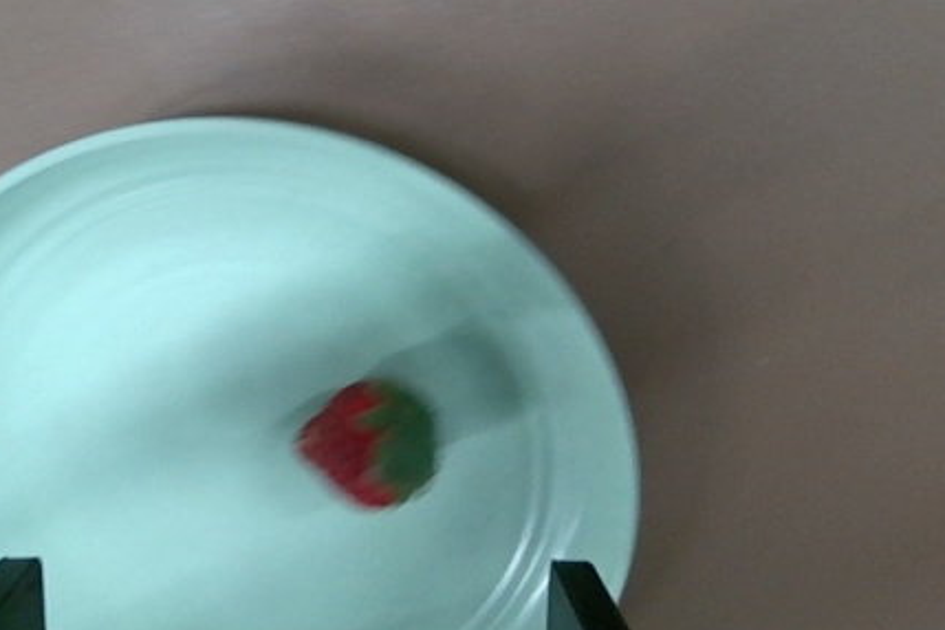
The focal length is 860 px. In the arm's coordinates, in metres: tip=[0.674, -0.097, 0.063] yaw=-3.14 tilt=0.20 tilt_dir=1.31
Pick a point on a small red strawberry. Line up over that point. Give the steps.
Small red strawberry: at (373, 435)
Spot straight below the gripper: (320, 458)
Error right in the picture ~ 0.013 m
Error up in the picture ~ 0.009 m
Picture right, in the arm's axes = (cos(yaw), sin(yaw)) = (cos(-3.14), sin(-3.14)) = (-1.000, -0.002)
Picture up, in the arm's axes = (-sin(yaw), cos(yaw)) = (0.002, -1.000)
Move = error right * picture right + error up * picture up = 0.013 * (-1.000, -0.002) + 0.009 * (0.002, -1.000) = (-0.013, -0.009) m
Target = tip + move = (0.674, -0.097) + (-0.013, -0.009) = (0.661, -0.106) m
Distance to move = sqrt((-0.013)**2 + (-0.009)**2) = 0.016 m
Lined up before moving (within 0.02 m)? 0.016 < 0.02, so yes
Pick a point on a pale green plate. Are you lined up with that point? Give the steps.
Pale green plate: at (93, 362)
Spot straight below the gripper: (320, 458)
Error right in the picture ~ -0.062 m
Error up in the picture ~ 0.017 m
Picture right, in the arm's axes = (cos(yaw), sin(yaw)) = (cos(-3.14), sin(-3.14)) = (-1.000, -0.002)
Picture up, in the arm's axes = (-sin(yaw), cos(yaw)) = (0.002, -1.000)
Move = error right * picture right + error up * picture up = -0.062 * (-1.000, -0.002) + 0.017 * (0.002, -1.000) = (0.062, -0.017) m
Target = tip + move = (0.674, -0.097) + (0.062, -0.017) = (0.736, -0.114) m
Distance to move = sqrt(0.062**2 + (-0.017)**2) = 0.064 m
Lined up (within 0.02 m)? 0.064 >= 0.02, so no
